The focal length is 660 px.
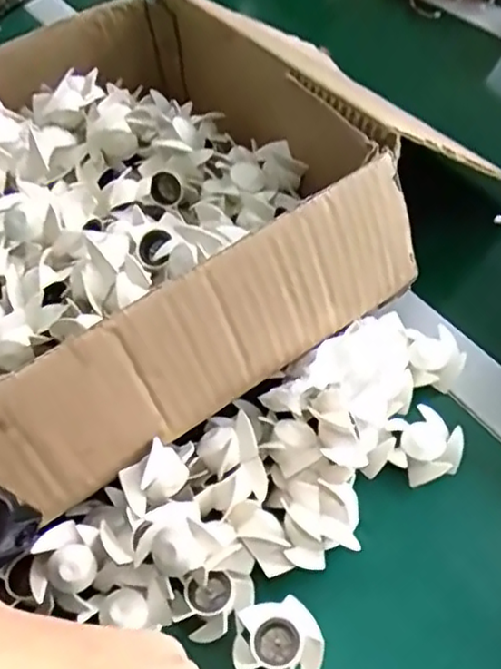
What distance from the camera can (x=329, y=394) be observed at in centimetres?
37.1

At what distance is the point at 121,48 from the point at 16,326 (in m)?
0.291

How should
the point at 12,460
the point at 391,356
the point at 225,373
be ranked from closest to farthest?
the point at 12,460, the point at 225,373, the point at 391,356

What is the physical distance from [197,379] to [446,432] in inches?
5.98

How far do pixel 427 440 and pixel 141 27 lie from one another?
0.388 meters

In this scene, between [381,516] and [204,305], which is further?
[381,516]

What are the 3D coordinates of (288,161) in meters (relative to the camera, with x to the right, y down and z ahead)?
(0.026, -0.119, 0.457)

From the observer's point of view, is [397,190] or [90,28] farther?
[90,28]

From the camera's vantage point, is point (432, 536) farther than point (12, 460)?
Yes

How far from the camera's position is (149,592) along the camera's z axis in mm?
335

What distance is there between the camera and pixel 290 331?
36.5 centimetres

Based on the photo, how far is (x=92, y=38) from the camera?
0.527 meters

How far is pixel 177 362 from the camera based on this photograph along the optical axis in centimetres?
33.0

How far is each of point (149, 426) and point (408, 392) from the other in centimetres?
16.1

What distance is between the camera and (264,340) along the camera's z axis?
356 millimetres

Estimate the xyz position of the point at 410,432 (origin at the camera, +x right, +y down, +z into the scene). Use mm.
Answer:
(94, 57, 379)

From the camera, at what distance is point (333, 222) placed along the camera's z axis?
1.147 ft

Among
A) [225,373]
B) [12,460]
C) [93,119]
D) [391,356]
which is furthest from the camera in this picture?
[93,119]

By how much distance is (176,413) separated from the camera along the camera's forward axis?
34.4 cm

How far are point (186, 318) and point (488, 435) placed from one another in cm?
20.9

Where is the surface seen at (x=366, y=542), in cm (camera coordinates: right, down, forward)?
(6.4, 11.4, 35.4)

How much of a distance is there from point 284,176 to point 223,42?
0.406 feet

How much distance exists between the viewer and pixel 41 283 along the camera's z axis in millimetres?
375
